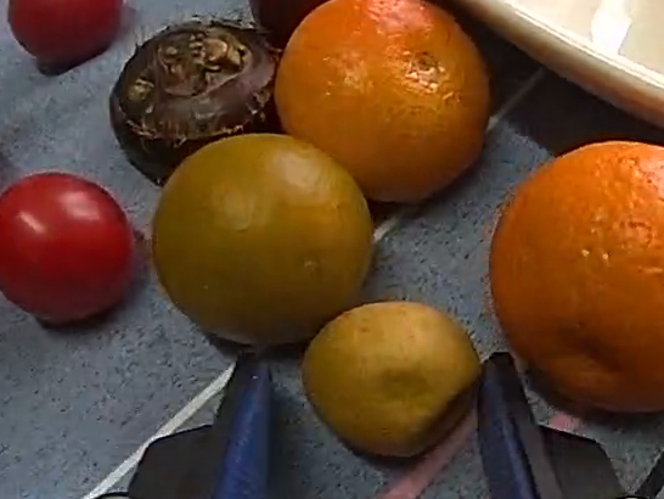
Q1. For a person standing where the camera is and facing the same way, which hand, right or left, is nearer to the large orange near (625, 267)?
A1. Right.

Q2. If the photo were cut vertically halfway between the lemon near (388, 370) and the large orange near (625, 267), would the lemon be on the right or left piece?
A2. Left.

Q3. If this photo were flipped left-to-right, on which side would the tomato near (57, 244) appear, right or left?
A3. Right.

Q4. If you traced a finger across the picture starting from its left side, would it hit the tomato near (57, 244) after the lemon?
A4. No.

